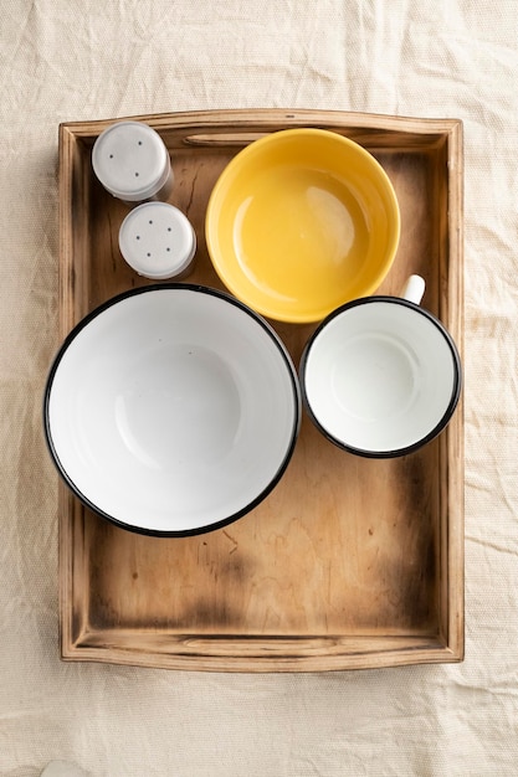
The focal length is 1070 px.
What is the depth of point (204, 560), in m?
0.618
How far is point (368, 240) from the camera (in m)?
0.617
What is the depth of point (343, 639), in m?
0.612
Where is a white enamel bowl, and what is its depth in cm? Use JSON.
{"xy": [172, 410], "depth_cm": 61.6}
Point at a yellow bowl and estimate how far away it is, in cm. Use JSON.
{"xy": [302, 224], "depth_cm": 61.6}
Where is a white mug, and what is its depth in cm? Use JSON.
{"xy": [381, 375], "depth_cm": 61.4}
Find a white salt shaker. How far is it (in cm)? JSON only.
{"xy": [133, 163], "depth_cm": 58.4}
